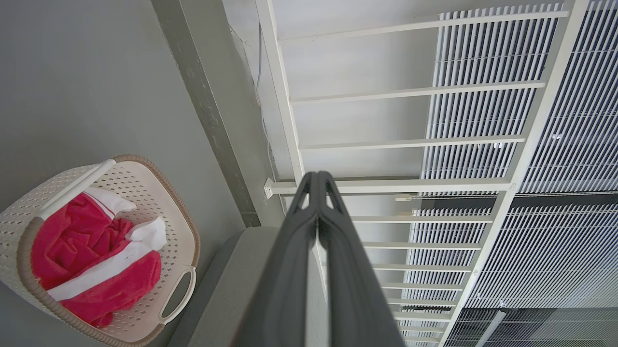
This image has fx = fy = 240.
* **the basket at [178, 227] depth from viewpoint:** 49 cm
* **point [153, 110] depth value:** 56 cm
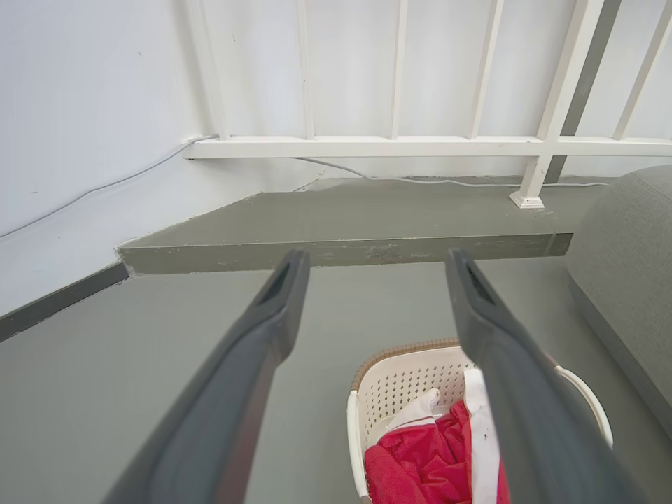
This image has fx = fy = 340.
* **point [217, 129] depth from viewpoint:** 77 cm
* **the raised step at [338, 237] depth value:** 79 cm
